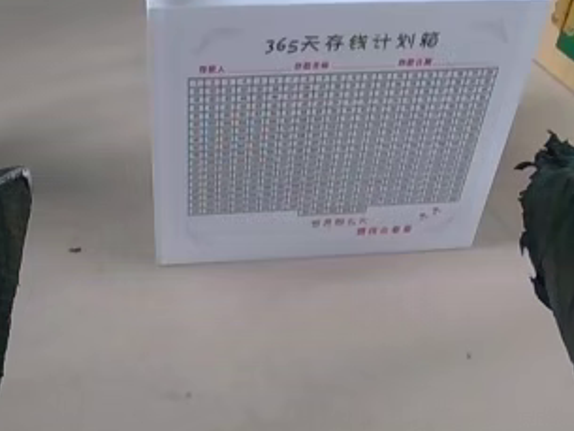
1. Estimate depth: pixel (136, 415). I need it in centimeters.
Around 30.4 centimeters
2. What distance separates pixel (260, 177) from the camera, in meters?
Around 0.336 meters
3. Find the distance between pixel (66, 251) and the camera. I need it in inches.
Around 14.2 inches
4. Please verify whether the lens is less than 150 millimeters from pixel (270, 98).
No
